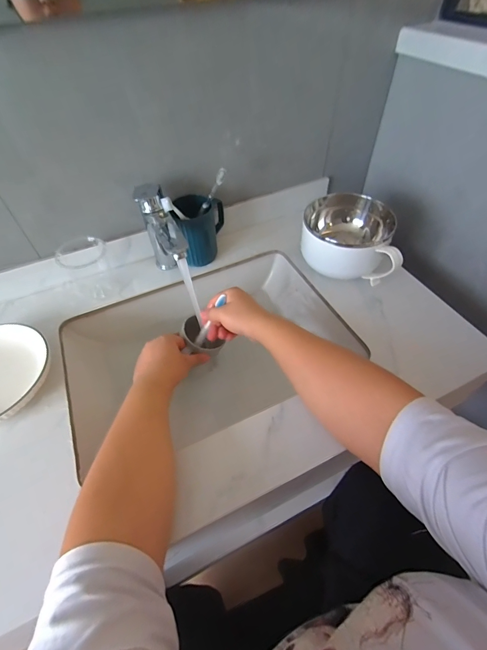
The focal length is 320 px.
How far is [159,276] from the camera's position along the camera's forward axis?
24.35 inches

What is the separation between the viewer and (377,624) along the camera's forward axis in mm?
261

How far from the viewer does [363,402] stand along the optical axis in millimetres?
362

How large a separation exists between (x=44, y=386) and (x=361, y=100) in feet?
2.502

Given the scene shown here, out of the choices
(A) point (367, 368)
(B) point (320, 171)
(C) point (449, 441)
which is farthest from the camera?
(B) point (320, 171)

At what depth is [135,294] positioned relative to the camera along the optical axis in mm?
593

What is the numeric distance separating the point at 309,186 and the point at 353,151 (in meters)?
0.119

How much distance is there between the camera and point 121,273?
0.640 metres

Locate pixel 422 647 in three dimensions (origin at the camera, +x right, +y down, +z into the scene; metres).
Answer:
(0.125, 0.226, 0.223)

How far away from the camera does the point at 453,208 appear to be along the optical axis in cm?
62.3

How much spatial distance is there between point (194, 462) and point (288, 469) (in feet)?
0.381

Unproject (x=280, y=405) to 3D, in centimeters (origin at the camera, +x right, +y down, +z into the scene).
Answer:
(5.1, 11.1, 44.0)

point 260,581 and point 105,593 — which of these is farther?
point 260,581

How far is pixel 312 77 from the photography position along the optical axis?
559 mm

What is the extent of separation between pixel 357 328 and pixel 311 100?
1.411 feet

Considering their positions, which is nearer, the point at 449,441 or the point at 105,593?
the point at 105,593

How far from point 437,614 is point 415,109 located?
748mm

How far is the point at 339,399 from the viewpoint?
377mm

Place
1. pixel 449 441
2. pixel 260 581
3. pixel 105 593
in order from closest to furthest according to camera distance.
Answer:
pixel 105 593 → pixel 449 441 → pixel 260 581

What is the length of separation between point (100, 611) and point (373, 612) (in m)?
0.224

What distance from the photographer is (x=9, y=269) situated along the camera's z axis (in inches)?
22.09

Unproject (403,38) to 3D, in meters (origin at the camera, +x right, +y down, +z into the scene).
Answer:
(0.285, -0.509, 0.567)

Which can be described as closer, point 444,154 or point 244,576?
point 444,154
